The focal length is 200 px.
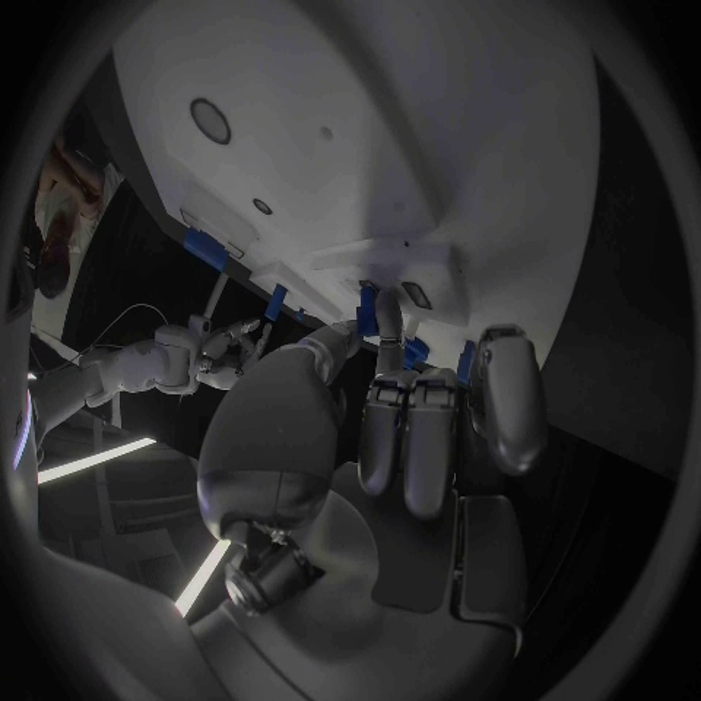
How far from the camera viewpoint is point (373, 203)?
0.06 metres

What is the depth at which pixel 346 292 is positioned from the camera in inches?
6.43

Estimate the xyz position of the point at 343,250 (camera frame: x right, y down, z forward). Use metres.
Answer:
(-0.007, -0.053, 0.123)

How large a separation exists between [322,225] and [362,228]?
0.02 m

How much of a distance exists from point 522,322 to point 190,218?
0.799 feet

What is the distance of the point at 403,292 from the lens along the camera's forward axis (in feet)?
0.37

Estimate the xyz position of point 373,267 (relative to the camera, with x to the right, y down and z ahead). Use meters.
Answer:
(0.010, -0.037, 0.106)

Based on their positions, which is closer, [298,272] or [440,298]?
[440,298]

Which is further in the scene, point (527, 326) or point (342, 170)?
point (527, 326)

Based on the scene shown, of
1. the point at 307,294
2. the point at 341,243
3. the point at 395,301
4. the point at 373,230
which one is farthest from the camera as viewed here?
the point at 307,294

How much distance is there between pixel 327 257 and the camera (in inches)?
5.47

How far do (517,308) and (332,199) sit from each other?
0.10m

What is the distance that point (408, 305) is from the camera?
0.415 feet

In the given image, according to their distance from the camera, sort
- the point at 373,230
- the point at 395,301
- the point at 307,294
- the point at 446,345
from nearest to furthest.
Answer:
the point at 373,230 < the point at 395,301 < the point at 446,345 < the point at 307,294

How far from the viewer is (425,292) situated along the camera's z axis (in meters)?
0.10

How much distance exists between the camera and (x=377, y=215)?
2.70 inches

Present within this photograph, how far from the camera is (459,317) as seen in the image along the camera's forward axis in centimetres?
10.2

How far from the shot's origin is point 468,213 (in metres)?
0.06

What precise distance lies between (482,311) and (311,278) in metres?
0.16

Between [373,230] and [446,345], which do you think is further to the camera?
[446,345]

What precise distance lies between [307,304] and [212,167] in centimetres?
18.5

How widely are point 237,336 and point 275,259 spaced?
30.5 cm

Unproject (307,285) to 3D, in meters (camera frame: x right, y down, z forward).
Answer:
(-0.056, -0.063, 0.225)
